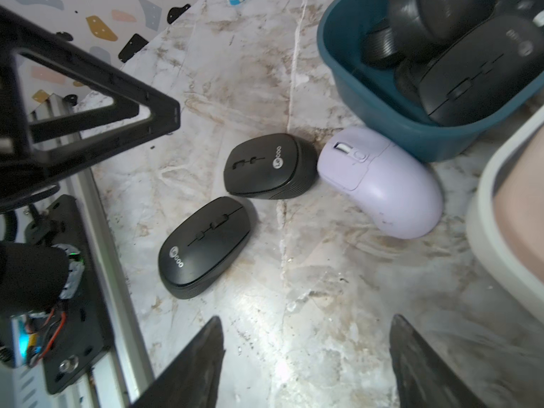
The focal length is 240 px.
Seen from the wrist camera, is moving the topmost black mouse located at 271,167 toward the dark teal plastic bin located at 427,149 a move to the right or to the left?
right
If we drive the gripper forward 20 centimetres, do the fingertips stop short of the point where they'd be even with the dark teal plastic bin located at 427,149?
no
